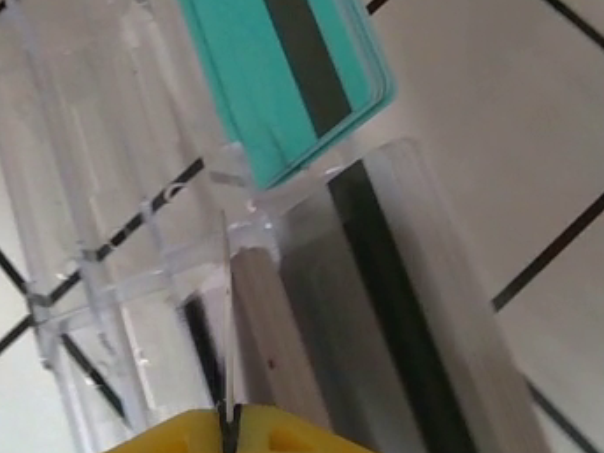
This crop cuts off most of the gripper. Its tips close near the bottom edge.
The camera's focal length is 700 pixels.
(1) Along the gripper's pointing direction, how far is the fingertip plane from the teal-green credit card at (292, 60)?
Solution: about 6.8 cm
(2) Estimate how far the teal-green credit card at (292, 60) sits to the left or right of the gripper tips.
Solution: right: 1.3 cm
